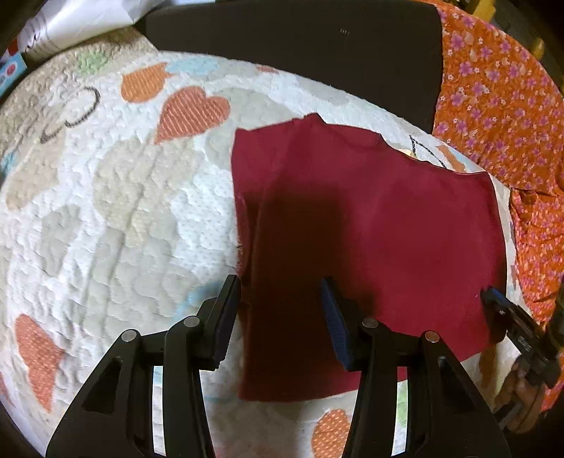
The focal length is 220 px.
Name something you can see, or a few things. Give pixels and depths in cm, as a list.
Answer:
- dark red garment (370, 226): 16.8 cm
- white quilted blanket (116, 197): 15.3 cm
- dark flat panel (300, 53): 27.8 cm

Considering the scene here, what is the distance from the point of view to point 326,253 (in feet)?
0.498

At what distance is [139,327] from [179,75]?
1.003ft

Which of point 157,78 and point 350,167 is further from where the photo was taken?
point 157,78

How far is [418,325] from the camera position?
14.9 cm

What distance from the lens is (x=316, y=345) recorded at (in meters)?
0.127

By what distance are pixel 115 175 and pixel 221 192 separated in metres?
0.110

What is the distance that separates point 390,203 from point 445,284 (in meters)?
0.102

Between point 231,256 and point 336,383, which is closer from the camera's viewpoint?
point 336,383

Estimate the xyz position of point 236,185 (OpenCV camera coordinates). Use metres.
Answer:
(-0.035, -0.037, 0.173)

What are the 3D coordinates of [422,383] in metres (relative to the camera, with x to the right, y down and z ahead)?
(0.049, 0.052, 0.049)

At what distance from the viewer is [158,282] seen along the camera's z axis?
143 mm

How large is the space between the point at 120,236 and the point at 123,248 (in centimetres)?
1.1

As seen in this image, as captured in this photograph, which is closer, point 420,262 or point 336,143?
point 420,262

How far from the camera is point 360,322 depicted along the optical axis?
3.04 inches

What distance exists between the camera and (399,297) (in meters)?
0.153

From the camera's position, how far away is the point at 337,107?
262 millimetres

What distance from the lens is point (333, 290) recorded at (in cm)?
10.4
